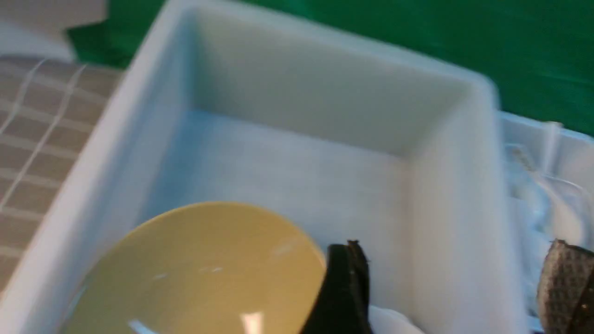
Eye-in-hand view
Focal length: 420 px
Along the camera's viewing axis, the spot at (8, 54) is 58.1 centimeters out.
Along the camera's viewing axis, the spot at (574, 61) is 53.8 centimeters out.
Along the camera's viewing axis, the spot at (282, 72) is 52.3 centimeters out.
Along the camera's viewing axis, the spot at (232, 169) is 55.8 centimeters out.
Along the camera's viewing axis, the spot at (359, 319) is 8.3 centimeters out.
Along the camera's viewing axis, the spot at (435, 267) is 48.6 centimeters out.
